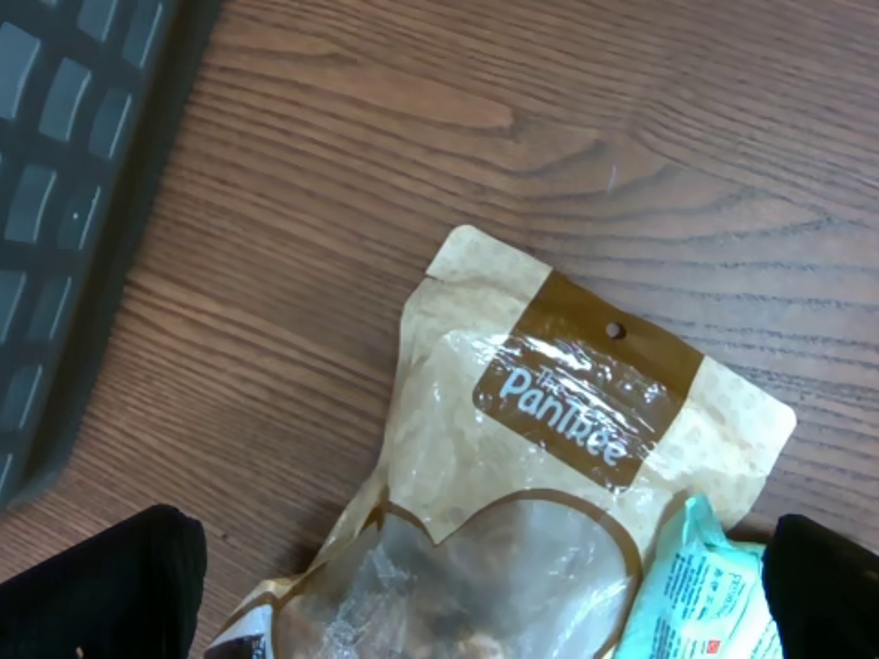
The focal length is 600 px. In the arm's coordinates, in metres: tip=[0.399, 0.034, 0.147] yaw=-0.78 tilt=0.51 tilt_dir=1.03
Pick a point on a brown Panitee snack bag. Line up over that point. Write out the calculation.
Brown Panitee snack bag: pixel (568, 421)
Spot straight below the gripper: (519, 435)
Error right in the image ≈ 0.018 m
Error up in the image ≈ 0.005 m
Image right, in the arm's axes = (cos(yaw), sin(yaw)) = (cos(-0.78), sin(-0.78)) = (0.711, -0.703)
Image up, in the arm's axes = (-sin(yaw), cos(yaw)) = (0.703, 0.711)
Move = error right * image right + error up * image up = 0.018 * (0.711, -0.703) + 0.005 * (0.703, 0.711) = (0.016, -0.009) m
Target = tip + move = (0.399, 0.034) + (0.016, -0.009) = (0.415, 0.025) m
Distance to move = sqrt(0.016^2 + (-0.009)^2) = 0.018 m
Lined up already (within 0.02 m)? 0.018 < 0.02, so yes
